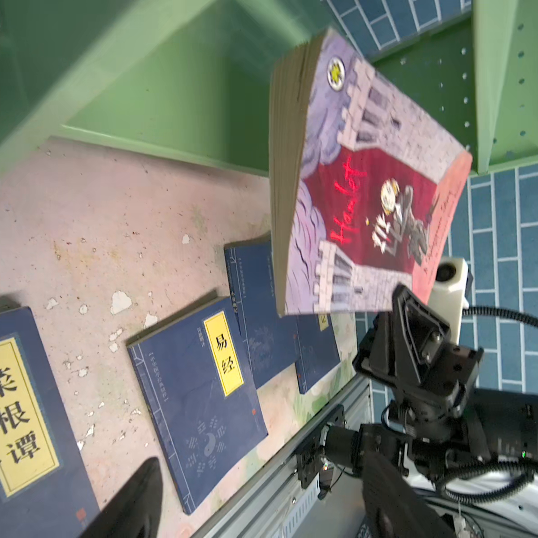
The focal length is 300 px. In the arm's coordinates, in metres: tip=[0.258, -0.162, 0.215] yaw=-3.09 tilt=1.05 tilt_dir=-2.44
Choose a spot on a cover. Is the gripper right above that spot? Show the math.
Cover: at (191, 366)
Spot straight below the gripper: (26, 392)
Gap right in the image ≈ 0.147 m
Gap up in the image ≈ -0.002 m
Image right, in the arm's axes = (cos(yaw), sin(yaw)) = (cos(-3.09), sin(-3.09)) = (-0.999, -0.052)
Image up, in the arm's axes = (-sin(yaw), cos(yaw)) = (0.052, -0.999)
Move = gap right × image right + gap up × image up = 0.147 × (-0.999, -0.052) + (-0.002) × (0.052, -0.999) = (-0.147, -0.006) m
New position = tip + move = (0.258, -0.162) + (-0.147, -0.006) = (0.111, -0.168) m
Length of the move = √((-0.147)² + (-0.006)²) = 0.147 m
Lined up (within 0.02 m)? 0.147 ≥ 0.02, so no
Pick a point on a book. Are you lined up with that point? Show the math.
Book: at (370, 169)
Spot straight below the gripper: (26, 392)
Gap right in the image ≈ 0.110 m
Gap up in the image ≈ 0.133 m
Image right, in the arm's axes = (cos(yaw), sin(yaw)) = (cos(-3.09), sin(-3.09)) = (-0.999, -0.052)
Image up, in the arm's axes = (-sin(yaw), cos(yaw)) = (0.052, -0.999)
Move = gap right × image right + gap up × image up = 0.110 × (-0.999, -0.052) + 0.133 × (0.052, -0.999) = (-0.103, -0.139) m
New position = tip + move = (0.258, -0.162) + (-0.103, -0.139) = (0.155, -0.301) m
Length of the move = √((-0.103)² + (-0.139)²) = 0.173 m
Lined up (within 0.02 m)? 0.173 ≥ 0.02, so no
